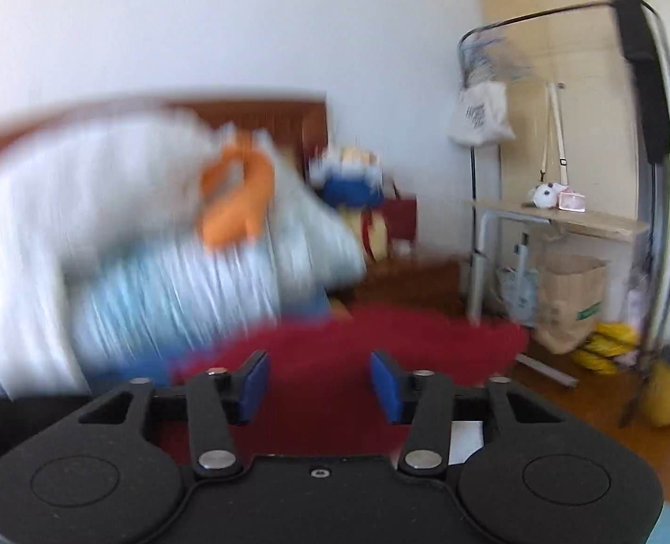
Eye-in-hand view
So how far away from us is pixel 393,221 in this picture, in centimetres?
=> 122.4 cm
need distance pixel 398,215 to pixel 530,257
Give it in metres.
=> 0.612 m
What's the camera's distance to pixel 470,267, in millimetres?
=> 1174 mm
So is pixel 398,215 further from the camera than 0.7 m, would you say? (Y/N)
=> Y
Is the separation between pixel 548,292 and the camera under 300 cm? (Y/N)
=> Y
